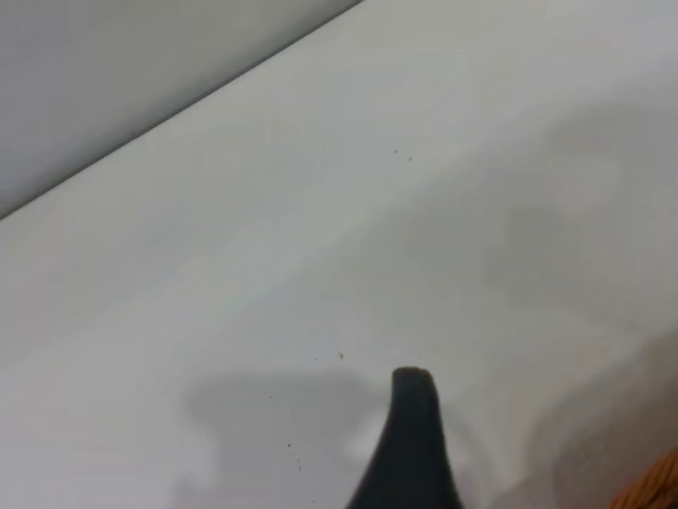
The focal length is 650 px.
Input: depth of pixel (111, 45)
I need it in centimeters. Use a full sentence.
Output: The range from the camera to pixel (111, 45) is 42.1 cm.
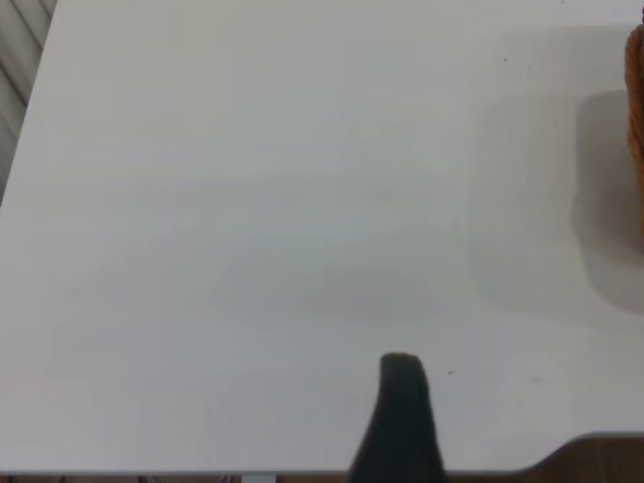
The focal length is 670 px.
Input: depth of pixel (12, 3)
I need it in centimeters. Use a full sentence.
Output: The range from the camera to pixel (12, 3) is 62.4 cm.
